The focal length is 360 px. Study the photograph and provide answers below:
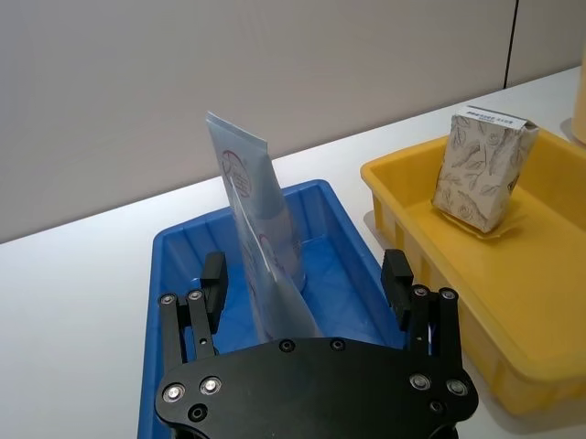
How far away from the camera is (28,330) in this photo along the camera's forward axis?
374mm

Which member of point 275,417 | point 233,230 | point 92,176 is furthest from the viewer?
point 92,176

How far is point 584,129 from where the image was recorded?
41.3 cm

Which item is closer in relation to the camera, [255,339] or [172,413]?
[172,413]

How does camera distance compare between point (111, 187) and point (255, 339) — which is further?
point (111, 187)

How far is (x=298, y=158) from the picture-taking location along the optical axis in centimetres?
54.5

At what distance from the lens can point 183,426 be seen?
10.1cm

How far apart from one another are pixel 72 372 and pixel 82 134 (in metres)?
0.278

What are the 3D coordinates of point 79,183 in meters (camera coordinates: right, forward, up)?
(-0.282, 0.474, 0.049)

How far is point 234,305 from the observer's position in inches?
13.45

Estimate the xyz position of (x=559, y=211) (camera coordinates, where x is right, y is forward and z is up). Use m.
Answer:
(0.263, 0.350, 0.009)

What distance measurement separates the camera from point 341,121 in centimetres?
55.2

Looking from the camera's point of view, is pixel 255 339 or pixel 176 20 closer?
pixel 255 339

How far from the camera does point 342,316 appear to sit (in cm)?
32.0

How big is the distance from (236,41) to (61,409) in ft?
1.394

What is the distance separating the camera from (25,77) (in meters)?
0.390

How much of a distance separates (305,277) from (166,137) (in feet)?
0.910

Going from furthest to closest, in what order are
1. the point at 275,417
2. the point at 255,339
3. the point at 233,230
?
the point at 233,230 > the point at 255,339 > the point at 275,417

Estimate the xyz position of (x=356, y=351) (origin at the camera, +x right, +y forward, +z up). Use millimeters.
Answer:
(22, 120, -44)

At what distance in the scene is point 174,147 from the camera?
0.490m

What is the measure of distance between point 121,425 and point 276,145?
1.287 feet

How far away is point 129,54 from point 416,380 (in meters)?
0.446

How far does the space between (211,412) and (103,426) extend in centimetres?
25.2
